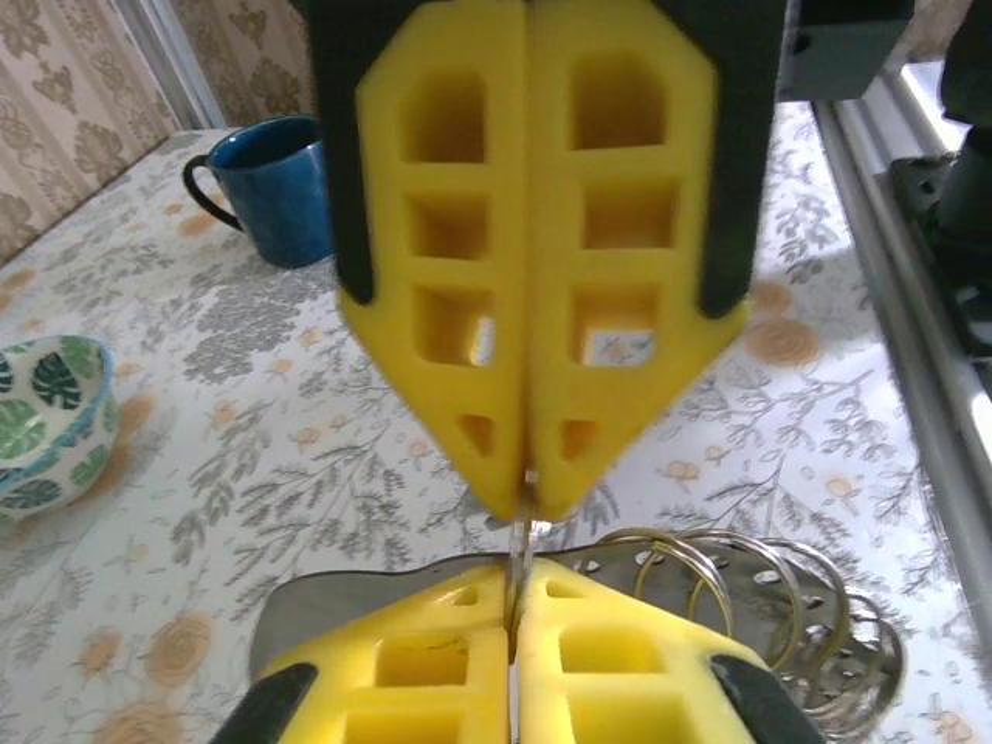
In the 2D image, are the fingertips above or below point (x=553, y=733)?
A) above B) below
A) above
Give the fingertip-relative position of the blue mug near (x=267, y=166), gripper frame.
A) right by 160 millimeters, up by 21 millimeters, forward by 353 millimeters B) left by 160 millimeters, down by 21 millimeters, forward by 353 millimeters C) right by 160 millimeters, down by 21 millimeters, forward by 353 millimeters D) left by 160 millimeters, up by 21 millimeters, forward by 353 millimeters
D) left by 160 millimeters, up by 21 millimeters, forward by 353 millimeters
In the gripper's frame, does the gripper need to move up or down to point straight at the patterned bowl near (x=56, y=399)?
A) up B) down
B) down
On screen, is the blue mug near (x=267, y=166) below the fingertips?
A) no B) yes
A) no
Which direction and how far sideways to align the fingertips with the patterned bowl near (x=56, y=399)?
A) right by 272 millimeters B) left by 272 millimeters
B) left by 272 millimeters
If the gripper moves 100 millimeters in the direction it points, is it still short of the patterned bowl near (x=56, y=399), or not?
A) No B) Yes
B) Yes
